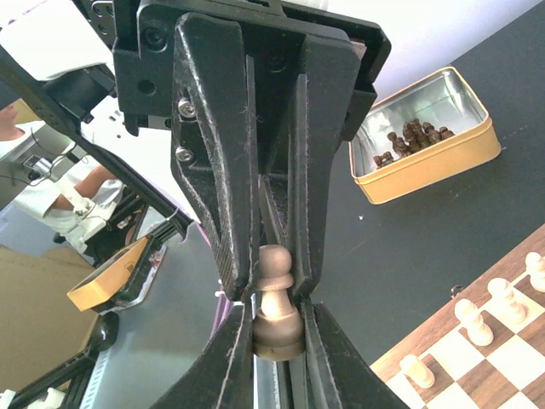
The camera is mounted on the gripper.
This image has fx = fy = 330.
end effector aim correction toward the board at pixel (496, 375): 17.0 cm to the right, 15.5 cm down
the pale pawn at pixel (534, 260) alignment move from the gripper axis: 19.7 cm to the right, 7.6 cm down
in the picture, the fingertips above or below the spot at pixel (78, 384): above
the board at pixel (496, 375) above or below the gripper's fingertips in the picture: below
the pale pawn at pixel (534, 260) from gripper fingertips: 25.4 cm
